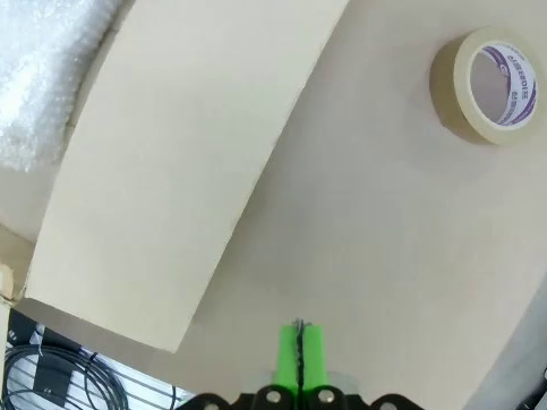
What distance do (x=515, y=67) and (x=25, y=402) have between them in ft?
2.737

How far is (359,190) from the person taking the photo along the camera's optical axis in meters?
0.367

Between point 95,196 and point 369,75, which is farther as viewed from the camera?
point 369,75

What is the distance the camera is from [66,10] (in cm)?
26.4

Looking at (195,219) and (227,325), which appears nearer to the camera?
(195,219)

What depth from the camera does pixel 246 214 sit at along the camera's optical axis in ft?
1.191

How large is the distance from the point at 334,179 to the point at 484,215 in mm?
165

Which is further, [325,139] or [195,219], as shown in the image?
[325,139]

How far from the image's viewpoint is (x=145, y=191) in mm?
256

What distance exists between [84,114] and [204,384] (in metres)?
0.294

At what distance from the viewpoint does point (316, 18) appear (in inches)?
9.82

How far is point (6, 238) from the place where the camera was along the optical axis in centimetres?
33.2

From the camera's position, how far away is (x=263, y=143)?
0.856 feet

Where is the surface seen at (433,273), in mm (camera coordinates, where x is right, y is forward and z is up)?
(163, 384, -68)

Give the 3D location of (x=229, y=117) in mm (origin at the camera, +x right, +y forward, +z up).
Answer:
(-28, 253, 56)

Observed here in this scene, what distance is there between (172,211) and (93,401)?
465 millimetres

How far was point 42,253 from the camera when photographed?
257 mm

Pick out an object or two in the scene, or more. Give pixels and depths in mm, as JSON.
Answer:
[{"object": "tape roll", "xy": [450, 94], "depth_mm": 319}]
